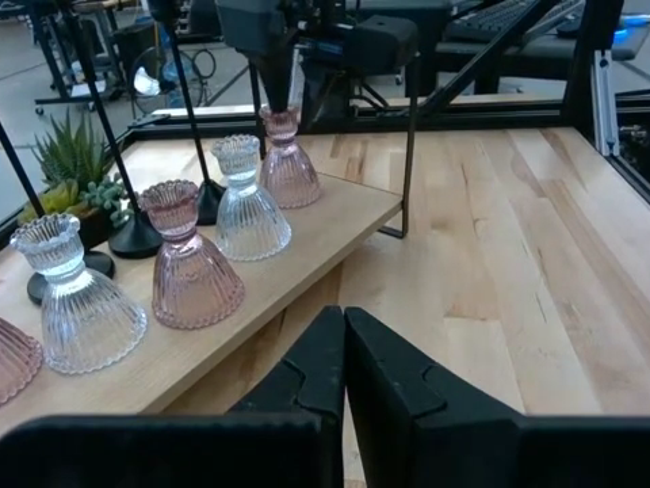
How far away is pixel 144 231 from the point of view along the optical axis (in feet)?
1.291

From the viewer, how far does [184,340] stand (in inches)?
11.97

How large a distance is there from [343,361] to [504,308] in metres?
0.333

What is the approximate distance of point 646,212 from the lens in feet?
1.592

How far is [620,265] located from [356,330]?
41.8 cm

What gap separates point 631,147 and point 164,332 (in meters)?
0.704

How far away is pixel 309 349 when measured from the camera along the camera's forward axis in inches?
3.16

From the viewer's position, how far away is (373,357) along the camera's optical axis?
7.7 cm

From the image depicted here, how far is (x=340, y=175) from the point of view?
608 mm

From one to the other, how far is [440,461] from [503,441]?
0.60 inches

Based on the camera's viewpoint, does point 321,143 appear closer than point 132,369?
No

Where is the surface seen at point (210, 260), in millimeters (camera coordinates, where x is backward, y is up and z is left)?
(-315, -12, 84)

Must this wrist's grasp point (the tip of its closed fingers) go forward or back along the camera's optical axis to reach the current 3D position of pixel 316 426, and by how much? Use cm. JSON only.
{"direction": "back", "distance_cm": 7.4}

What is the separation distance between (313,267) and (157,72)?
10.973 ft

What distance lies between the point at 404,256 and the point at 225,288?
7.71 inches

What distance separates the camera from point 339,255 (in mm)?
386

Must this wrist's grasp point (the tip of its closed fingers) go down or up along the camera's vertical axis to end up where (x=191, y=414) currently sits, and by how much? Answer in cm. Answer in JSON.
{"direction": "down", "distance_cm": 10.0}

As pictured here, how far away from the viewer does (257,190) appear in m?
0.379

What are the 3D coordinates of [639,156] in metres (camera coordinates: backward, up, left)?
(-0.674, 0.130, -0.469)

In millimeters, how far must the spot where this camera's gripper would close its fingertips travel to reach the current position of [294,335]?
261

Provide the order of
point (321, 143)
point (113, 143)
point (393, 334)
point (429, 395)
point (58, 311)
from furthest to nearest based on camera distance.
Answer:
point (321, 143)
point (113, 143)
point (58, 311)
point (393, 334)
point (429, 395)

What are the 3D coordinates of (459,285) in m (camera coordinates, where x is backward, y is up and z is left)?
(-0.403, -0.037, -0.121)

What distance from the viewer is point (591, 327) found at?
0.353 m

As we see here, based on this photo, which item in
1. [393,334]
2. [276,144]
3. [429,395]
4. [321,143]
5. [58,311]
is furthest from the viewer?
[321,143]

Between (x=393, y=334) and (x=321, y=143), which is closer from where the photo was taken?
(x=393, y=334)

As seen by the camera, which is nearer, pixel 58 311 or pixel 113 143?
pixel 58 311

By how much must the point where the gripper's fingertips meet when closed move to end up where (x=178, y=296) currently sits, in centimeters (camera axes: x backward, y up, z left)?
(-19.8, -1.7, 11.0)
